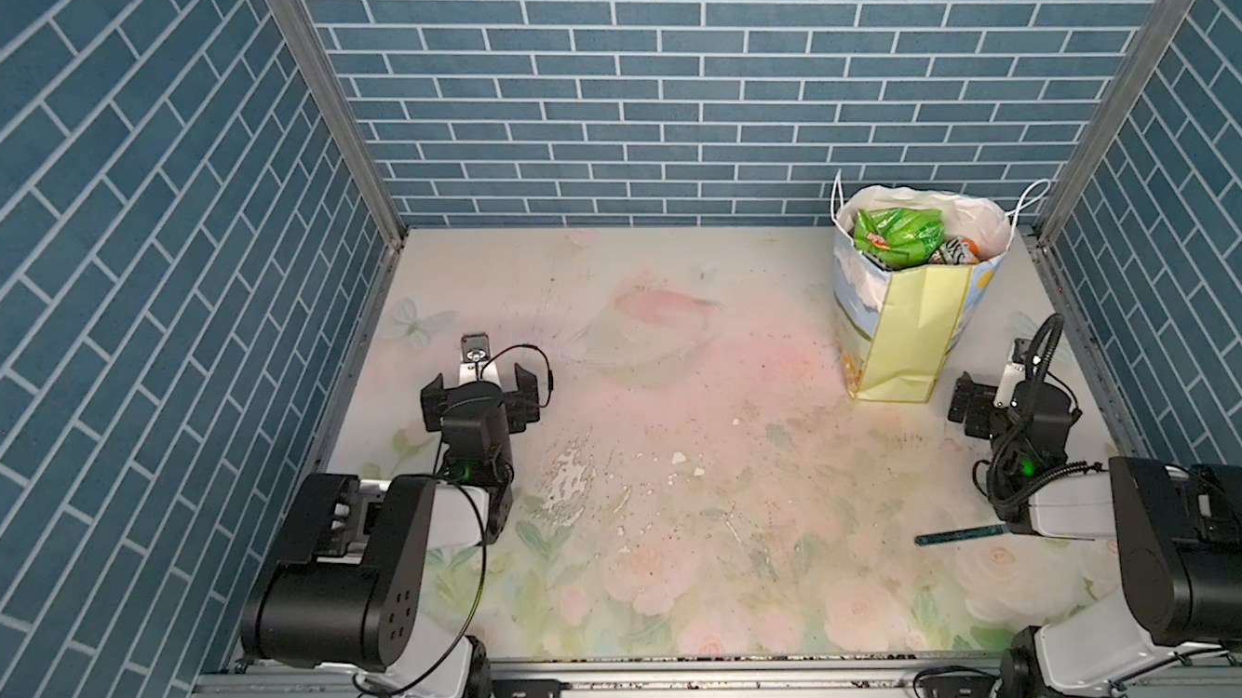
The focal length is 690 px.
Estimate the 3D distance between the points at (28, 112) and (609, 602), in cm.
75.0
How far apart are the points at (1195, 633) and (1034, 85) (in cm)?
83.3
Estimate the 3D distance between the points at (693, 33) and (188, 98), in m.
0.63
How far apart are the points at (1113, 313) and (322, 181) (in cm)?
127.2
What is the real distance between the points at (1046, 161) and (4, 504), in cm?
137.6
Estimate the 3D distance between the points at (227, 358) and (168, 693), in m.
0.36
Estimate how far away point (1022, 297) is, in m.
1.17
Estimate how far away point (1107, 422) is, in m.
1.02
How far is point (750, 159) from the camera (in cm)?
116.7
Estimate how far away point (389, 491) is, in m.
0.50
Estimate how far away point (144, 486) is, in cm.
70.5
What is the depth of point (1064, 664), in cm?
61.9
